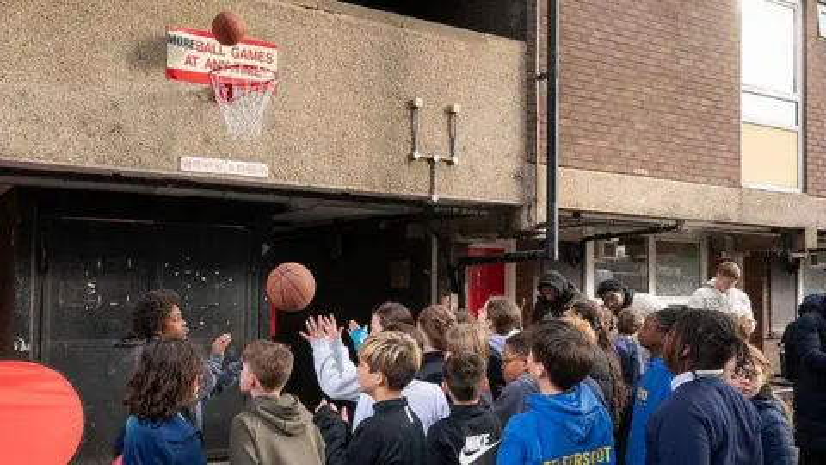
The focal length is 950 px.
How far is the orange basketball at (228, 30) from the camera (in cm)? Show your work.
Endpoints: (228, 11), (228, 46)
Physical size ≈ 26.2 cm
Size in pixels = 46 - 11 = 35 px
Distance from the camera = focal length · physical size / size in pixels = 950 · 26.2 / 35 = 711.1 cm
